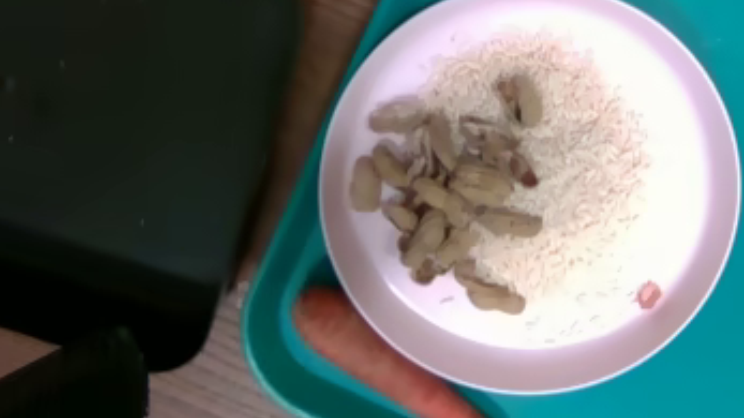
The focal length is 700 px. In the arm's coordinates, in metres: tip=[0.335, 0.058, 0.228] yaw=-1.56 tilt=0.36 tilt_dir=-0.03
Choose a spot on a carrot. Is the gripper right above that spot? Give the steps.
Carrot: pixel (402, 378)
Spot straight below the gripper: (467, 148)
Offset right in the image ≈ -0.029 m
Offset up in the image ≈ -0.106 m
Image right, in the arm's axes = (cos(yaw), sin(yaw)) = (cos(-1.56), sin(-1.56)) = (0.011, -1.000)
Image up, in the arm's axes = (-sin(yaw), cos(yaw)) = (1.000, 0.011)
Move = offset right * image right + offset up * image up = -0.029 * (0.011, -1.000) + (-0.106) * (1.000, 0.011) = (-0.106, 0.028) m
Goal = tip + move = (0.335, 0.058) + (-0.106, 0.028) = (0.229, 0.086) m
Distance to move = sqrt((-0.106)^2 + 0.028^2) = 0.110 m
Lined up (within 0.02 m)? 0.110 >= 0.02, so no
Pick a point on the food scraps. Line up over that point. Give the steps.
Food scraps: pixel (444, 204)
Spot straight below the gripper: (467, 148)
Offset right in the image ≈ -0.009 m
Offset up in the image ≈ -0.024 m
Image right, in the arm's axes = (cos(yaw), sin(yaw)) = (cos(-1.56), sin(-1.56)) = (0.011, -1.000)
Image up, in the arm's axes = (-sin(yaw), cos(yaw)) = (1.000, 0.011)
Move = offset right * image right + offset up * image up = -0.009 * (0.011, -1.000) + (-0.024) * (1.000, 0.011) = (-0.024, 0.009) m
Goal = tip + move = (0.335, 0.058) + (-0.024, 0.009) = (0.311, 0.067) m
Distance to move = sqrt((-0.024)^2 + 0.009^2) = 0.026 m
Lined up already (within 0.02 m)? 0.026 >= 0.02, so no
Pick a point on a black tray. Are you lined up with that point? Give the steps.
Black tray: pixel (7, 97)
Spot straight below the gripper: (467, 148)
Offset right in the image ≈ -0.214 m
Offset up in the image ≈ 0.020 m
Image right, in the arm's axes = (cos(yaw), sin(yaw)) = (cos(-1.56), sin(-1.56)) = (0.011, -1.000)
Image up, in the arm's axes = (-sin(yaw), cos(yaw)) = (1.000, 0.011)
Move = offset right * image right + offset up * image up = -0.214 * (0.011, -1.000) + 0.020 * (1.000, 0.011) = (0.018, 0.214) m
Goal = tip + move = (0.335, 0.058) + (0.018, 0.214) = (0.353, 0.272) m
Distance to move = sqrt(0.018^2 + 0.214^2) = 0.215 m
Lined up (within 0.02 m)? 0.215 >= 0.02, so no
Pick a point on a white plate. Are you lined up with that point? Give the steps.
White plate: pixel (691, 236)
Spot straight below the gripper: (467, 148)
Offset right in the image ≈ 0.105 m
Offset up in the image ≈ -0.041 m
Image right, in the arm's axes = (cos(yaw), sin(yaw)) = (cos(-1.56), sin(-1.56)) = (0.011, -1.000)
Image up, in the arm's axes = (-sin(yaw), cos(yaw)) = (1.000, 0.011)
Move = offset right * image right + offset up * image up = 0.105 * (0.011, -1.000) + (-0.041) * (1.000, 0.011) = (-0.040, -0.105) m
Goal = tip + move = (0.335, 0.058) + (-0.040, -0.105) = (0.295, -0.047) m
Distance to move = sqrt((-0.040)^2 + (-0.105)^2) = 0.112 m
Lined up (within 0.02 m)? 0.112 >= 0.02, so no
